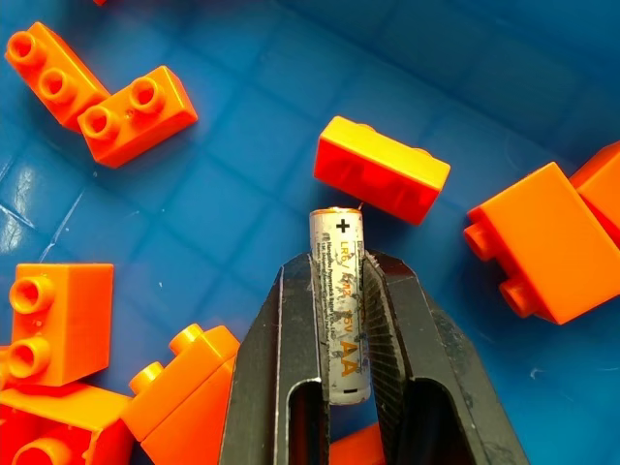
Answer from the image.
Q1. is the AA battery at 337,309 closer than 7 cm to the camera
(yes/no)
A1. no

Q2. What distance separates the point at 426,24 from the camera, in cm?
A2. 11.0 cm

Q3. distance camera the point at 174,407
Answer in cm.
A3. 9.7 cm

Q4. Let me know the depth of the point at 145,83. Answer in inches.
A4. 4.3 in

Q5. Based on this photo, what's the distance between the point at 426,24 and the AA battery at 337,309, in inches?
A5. 3.4 in

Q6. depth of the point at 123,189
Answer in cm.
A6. 12.2 cm

